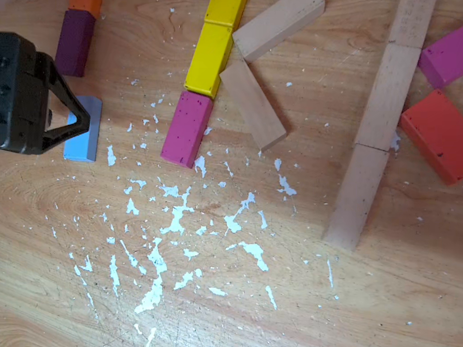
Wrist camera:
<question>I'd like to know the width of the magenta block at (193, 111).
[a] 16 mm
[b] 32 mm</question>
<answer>[b] 32 mm</answer>
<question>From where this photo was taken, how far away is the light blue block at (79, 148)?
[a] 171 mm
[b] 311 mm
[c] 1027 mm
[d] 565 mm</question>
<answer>[b] 311 mm</answer>
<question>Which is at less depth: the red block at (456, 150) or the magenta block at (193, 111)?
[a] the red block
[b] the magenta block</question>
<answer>[a] the red block</answer>
